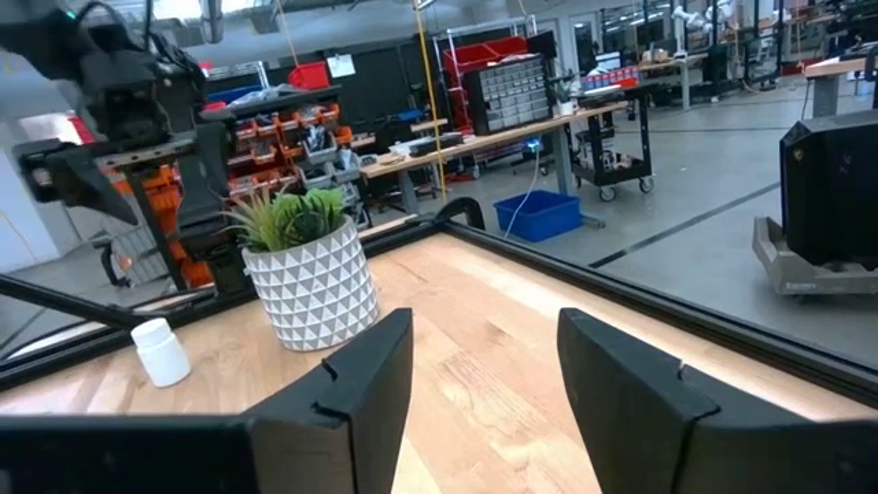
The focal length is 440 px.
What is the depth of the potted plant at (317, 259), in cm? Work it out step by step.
Actual size ≈ 12.2 cm
Opposite edges: (253, 283), (359, 244)
Size in pixels = √((359 - 253)² + (283 - 244)²) = 113 px
Distance from the camera = focal length × actual size / size in pixels = 440 × 12.2 / 113 = 47.5 cm
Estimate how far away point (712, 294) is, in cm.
181.0
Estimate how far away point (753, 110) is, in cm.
478.2
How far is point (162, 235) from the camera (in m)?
2.311
